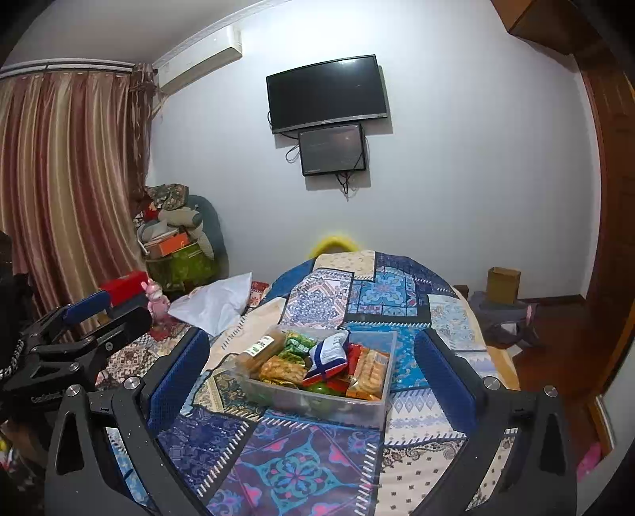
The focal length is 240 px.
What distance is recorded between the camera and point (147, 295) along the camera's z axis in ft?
3.312

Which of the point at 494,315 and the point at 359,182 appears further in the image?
the point at 359,182

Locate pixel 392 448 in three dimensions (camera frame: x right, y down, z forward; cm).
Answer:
(11.3, 25.5, 25.5)

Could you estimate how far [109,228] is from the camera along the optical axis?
139.3cm

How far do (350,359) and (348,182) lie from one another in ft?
4.138

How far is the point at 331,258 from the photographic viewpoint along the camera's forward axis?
2.761 feet

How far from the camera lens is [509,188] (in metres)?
1.102

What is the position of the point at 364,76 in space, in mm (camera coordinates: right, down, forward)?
(313, -1086, 1098)

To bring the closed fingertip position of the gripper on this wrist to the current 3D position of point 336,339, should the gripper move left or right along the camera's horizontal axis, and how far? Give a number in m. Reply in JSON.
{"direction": "right", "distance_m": 0.042}

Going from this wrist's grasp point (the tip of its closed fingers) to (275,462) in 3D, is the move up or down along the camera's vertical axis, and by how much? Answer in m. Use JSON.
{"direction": "down", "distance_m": 0.239}

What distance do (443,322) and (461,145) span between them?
1.169 meters

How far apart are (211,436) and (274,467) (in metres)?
0.127

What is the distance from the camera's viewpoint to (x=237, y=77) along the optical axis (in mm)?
1375

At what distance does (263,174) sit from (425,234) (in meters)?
1.138

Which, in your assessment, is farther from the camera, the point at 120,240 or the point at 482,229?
the point at 120,240

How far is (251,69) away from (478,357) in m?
2.005

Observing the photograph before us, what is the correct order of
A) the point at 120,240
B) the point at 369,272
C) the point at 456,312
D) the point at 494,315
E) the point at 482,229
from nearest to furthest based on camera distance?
1. the point at 456,312
2. the point at 369,272
3. the point at 494,315
4. the point at 482,229
5. the point at 120,240

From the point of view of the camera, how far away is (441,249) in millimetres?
1401

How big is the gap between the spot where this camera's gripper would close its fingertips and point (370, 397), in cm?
24.0

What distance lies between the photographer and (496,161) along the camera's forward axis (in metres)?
1.081

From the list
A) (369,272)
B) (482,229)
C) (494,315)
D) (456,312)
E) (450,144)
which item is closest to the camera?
(456,312)

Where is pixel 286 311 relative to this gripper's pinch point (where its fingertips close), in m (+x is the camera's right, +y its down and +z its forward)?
(-0.069, 0.098, 0.549)

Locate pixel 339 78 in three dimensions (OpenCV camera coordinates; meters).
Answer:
(0.169, -1.095, 1.146)

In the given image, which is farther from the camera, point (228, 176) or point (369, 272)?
point (228, 176)

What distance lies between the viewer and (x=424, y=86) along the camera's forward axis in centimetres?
106.6

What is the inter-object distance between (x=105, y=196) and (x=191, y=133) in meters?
0.869

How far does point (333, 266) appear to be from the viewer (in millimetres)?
788
